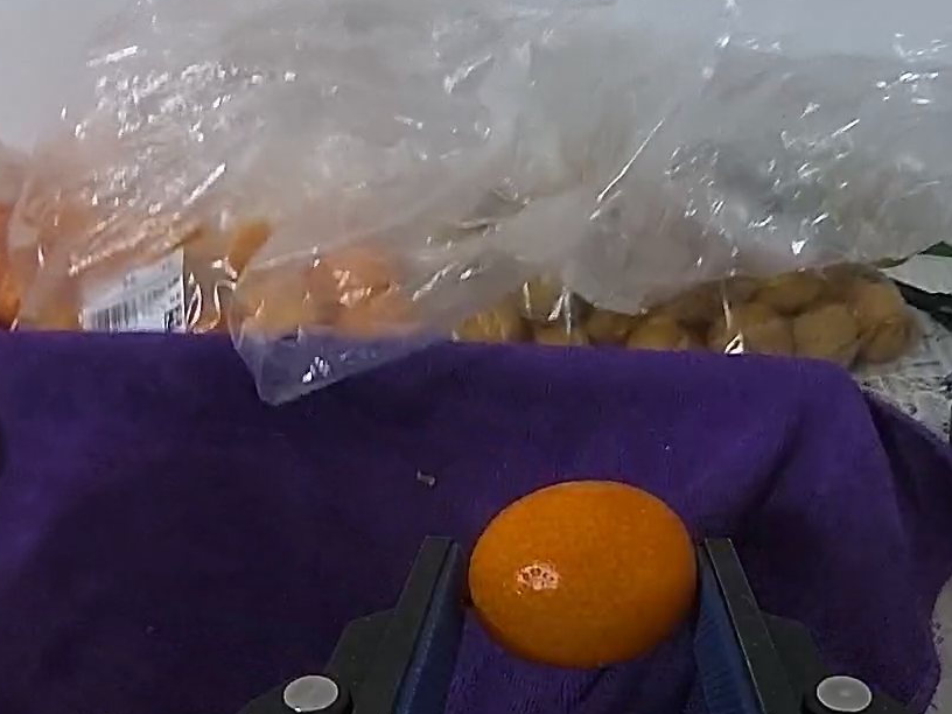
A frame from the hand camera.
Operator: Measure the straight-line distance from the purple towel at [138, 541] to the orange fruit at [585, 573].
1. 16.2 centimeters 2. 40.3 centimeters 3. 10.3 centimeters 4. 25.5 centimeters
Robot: 1.
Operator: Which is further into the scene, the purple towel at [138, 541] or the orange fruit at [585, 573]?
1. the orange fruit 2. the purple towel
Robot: 2.
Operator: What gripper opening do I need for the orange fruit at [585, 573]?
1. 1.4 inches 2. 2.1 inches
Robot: 1.
